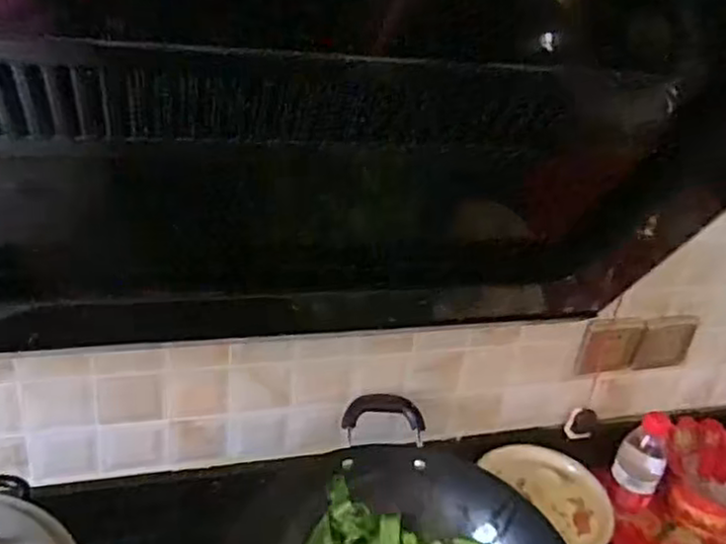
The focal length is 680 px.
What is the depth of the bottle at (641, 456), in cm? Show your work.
Edge pixels: (660, 412), (623, 510)
True span ~ 15.0 cm
Apparent span = sqrt((660 - 623)**2 + (510 - 412)**2) = 105 px
Distance = focal length * true span / apparent span = 680 * 15.0 / 105 = 97.1 cm
